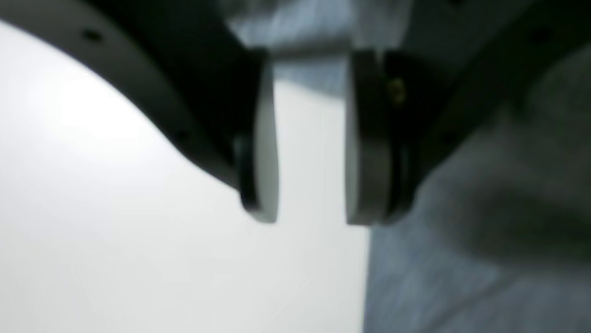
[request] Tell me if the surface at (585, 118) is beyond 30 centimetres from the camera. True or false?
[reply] false
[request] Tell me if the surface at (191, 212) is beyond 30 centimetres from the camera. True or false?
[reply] false
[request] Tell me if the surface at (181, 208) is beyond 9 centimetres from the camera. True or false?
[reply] true
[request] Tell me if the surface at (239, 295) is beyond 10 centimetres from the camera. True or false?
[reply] true
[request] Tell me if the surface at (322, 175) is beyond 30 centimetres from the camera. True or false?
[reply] false
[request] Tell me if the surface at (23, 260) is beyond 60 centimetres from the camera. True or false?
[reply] false
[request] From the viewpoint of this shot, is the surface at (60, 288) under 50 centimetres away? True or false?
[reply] true
